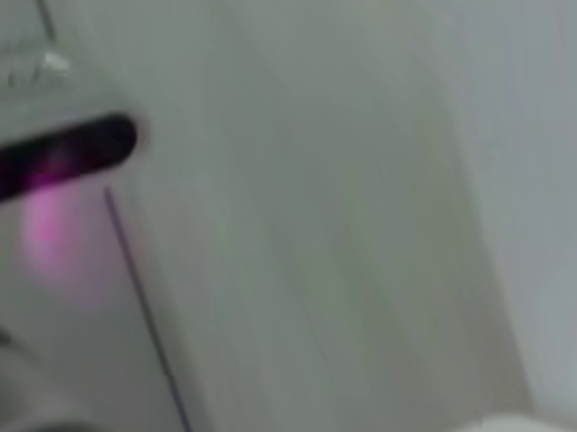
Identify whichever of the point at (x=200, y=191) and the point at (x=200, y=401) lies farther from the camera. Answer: point at (x=200, y=401)
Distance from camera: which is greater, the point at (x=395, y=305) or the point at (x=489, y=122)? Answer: point at (x=395, y=305)
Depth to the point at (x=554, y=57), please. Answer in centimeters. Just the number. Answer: 71.4
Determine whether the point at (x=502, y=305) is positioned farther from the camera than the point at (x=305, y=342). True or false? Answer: false
